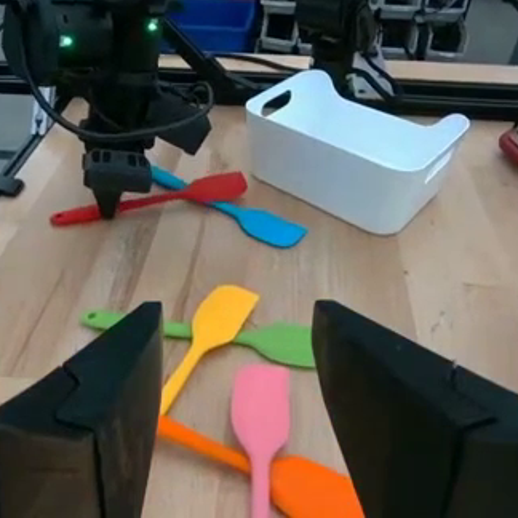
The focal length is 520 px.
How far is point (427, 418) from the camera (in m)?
0.064
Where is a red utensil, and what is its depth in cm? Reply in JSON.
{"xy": [221, 187], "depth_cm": 55.0}
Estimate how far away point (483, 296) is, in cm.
44.4
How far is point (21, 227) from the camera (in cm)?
53.3
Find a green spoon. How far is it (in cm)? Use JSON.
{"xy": [282, 341], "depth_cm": 41.0}
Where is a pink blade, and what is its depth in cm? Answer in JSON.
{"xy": [259, 405], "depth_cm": 35.3}
